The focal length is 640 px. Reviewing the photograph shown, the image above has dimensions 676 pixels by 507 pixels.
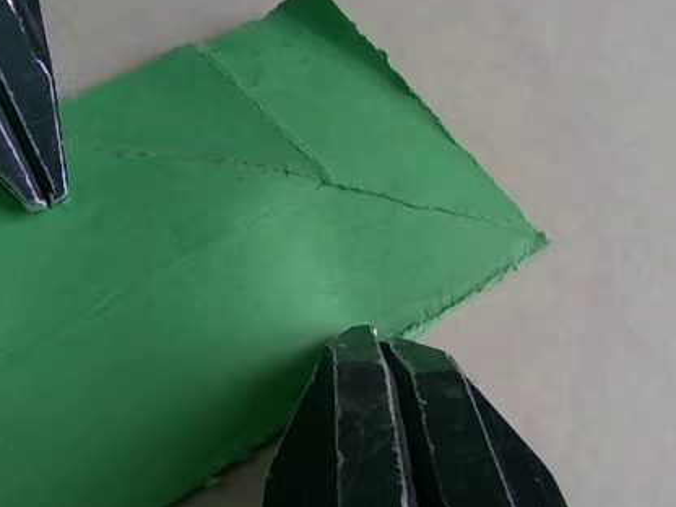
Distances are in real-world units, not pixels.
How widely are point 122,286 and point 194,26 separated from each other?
0.206ft

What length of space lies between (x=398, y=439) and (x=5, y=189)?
74 mm

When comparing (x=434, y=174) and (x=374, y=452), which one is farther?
(x=434, y=174)

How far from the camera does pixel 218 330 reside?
0.099 m

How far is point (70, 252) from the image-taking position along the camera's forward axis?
0.335 ft

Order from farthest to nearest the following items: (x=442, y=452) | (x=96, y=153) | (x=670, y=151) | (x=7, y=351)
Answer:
(x=670, y=151)
(x=96, y=153)
(x=7, y=351)
(x=442, y=452)

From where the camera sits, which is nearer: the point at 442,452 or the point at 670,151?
the point at 442,452

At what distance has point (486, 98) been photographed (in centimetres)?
14.1

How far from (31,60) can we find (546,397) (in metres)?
0.101

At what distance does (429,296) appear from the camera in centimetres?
11.0

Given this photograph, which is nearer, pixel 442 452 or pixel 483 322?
pixel 442 452

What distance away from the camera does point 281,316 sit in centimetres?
10.2

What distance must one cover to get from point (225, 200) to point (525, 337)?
5.9 centimetres

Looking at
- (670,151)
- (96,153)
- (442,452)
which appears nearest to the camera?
(442,452)

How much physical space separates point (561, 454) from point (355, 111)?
7.3cm

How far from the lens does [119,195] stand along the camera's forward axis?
0.109m

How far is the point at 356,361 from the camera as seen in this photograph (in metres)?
0.084

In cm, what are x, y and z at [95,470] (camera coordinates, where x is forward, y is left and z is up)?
(8.6, 3.3, -3.0)

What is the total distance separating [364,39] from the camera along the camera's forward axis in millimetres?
138

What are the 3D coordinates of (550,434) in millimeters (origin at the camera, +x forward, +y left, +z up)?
(107, -36, -31)

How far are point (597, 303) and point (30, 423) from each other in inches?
3.92

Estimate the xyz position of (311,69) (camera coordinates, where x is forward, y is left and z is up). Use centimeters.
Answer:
(13.2, 0.5, 3.8)

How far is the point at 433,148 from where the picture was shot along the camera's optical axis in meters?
0.127
